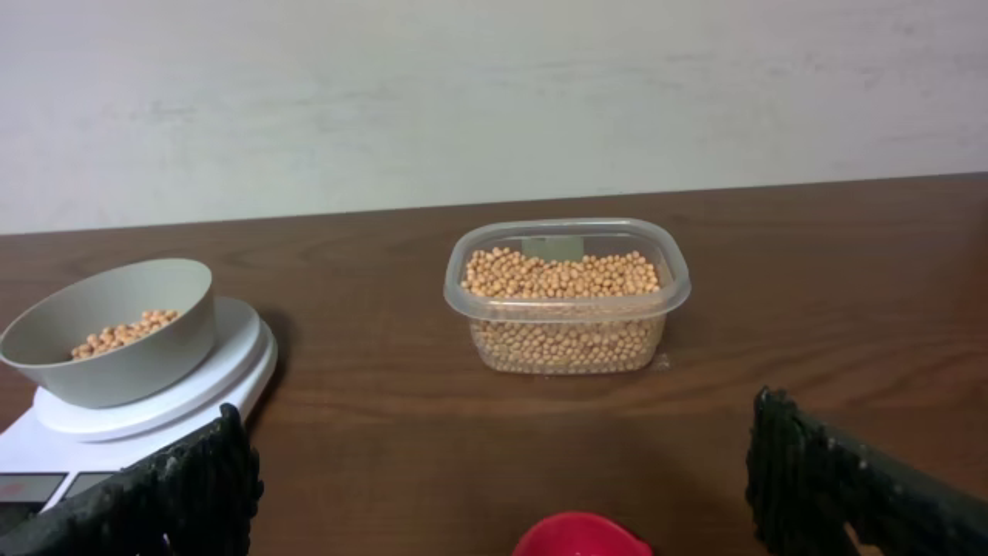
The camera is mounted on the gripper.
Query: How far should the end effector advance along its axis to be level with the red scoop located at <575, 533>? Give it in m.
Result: 0.080
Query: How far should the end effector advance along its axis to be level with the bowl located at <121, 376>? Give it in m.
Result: 0.163
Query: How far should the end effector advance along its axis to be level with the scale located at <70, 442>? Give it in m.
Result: 0.163
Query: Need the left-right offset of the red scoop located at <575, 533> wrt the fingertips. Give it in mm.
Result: 37 to the right
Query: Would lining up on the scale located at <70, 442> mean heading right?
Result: No.
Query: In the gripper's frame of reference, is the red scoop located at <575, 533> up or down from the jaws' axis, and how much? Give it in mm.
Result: 122 down
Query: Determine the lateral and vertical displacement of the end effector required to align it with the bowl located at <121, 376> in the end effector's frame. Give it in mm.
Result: 214 to the left, 101 down
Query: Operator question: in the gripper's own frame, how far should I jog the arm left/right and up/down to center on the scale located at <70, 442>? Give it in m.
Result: 0.261 to the left, 0.151 down
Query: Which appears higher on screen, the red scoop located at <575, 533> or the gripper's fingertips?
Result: The gripper's fingertips.
